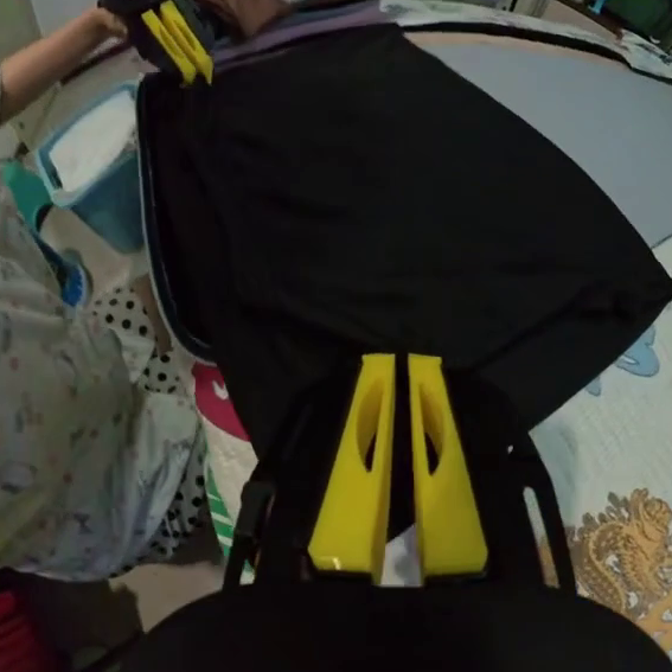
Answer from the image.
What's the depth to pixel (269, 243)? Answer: approx. 35.8cm
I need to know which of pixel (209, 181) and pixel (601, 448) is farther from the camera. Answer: pixel (209, 181)
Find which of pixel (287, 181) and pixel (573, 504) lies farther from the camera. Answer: pixel (287, 181)
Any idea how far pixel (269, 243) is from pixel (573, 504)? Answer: approx. 41.3cm
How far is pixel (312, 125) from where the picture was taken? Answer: approx. 43.6cm
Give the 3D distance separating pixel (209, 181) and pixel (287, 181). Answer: approx. 10.7cm
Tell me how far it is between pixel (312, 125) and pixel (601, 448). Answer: approx. 55.0cm
